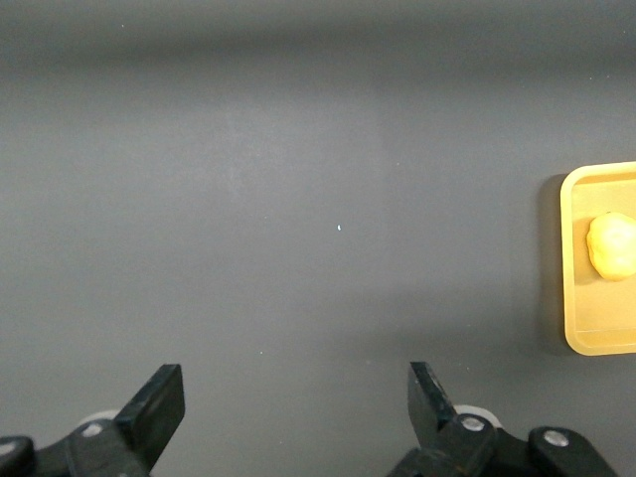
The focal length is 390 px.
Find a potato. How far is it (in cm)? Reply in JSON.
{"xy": [613, 247], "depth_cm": 50.3}
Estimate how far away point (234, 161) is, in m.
0.553
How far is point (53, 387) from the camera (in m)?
0.593
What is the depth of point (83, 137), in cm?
55.6
